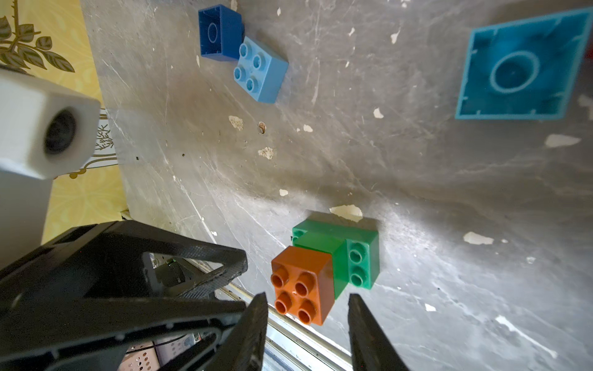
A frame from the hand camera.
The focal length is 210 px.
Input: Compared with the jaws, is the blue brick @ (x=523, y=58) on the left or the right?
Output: Right
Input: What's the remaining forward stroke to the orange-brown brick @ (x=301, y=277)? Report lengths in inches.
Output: 0.7 in
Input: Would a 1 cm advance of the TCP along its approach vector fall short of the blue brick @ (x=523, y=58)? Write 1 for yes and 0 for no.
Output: 1
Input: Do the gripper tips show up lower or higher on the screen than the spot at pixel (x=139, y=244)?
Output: Lower
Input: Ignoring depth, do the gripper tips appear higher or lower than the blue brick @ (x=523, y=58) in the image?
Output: Lower
